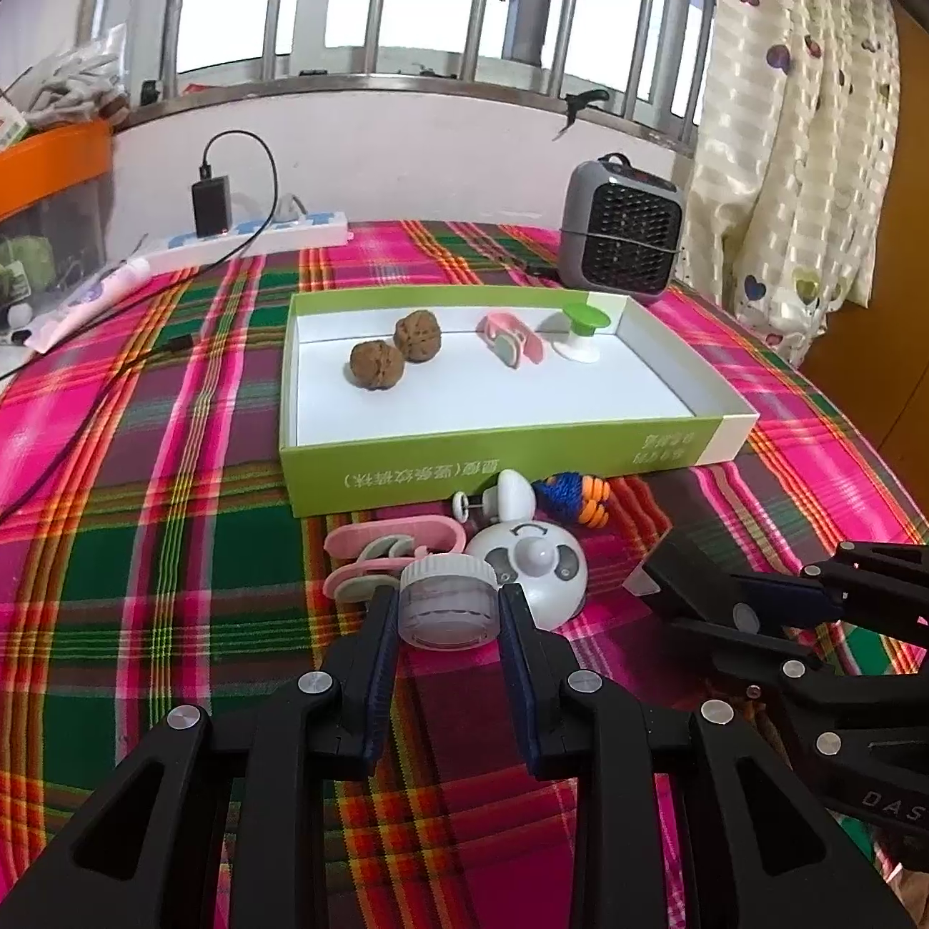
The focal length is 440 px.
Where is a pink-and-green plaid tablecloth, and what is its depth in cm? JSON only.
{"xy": [126, 572], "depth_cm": 13.8}
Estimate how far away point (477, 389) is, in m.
0.236
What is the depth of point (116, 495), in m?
0.162
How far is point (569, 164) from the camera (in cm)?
52.9
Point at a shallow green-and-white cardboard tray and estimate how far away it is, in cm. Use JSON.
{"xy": [505, 461], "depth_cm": 16.9}
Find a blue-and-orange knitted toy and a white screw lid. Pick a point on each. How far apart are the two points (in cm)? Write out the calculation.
Blue-and-orange knitted toy: pixel (573, 497), depth: about 16.9 cm
White screw lid: pixel (450, 567), depth: about 11.1 cm
Difference across the image: about 5.2 cm
Depth difference = 16.9 - 11.1 = 5.8 cm
Straight-line distance = sqrt(difference across the image^2 + depth difference^2) = sqrt(5.2^2 + 5.8^2) = 7.8 cm
